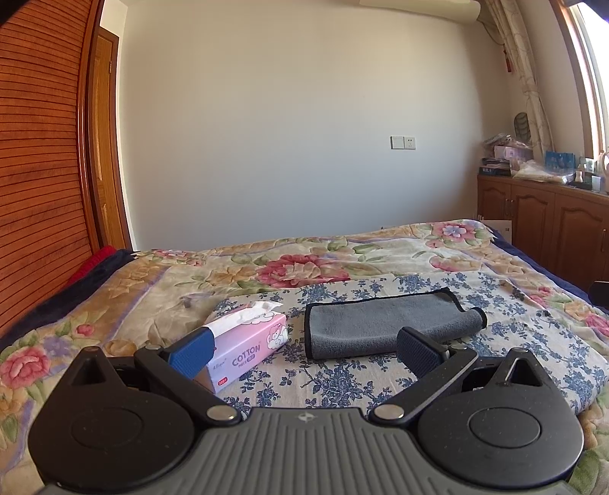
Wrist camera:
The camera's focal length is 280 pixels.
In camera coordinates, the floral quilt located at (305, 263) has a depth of 0.890 m.
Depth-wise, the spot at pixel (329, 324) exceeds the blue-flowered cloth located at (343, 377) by 0.122 m.
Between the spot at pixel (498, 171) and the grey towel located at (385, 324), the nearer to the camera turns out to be the grey towel located at (385, 324).
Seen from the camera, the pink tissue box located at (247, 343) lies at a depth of 0.374 m.
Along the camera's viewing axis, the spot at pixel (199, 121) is 1.577 m out.
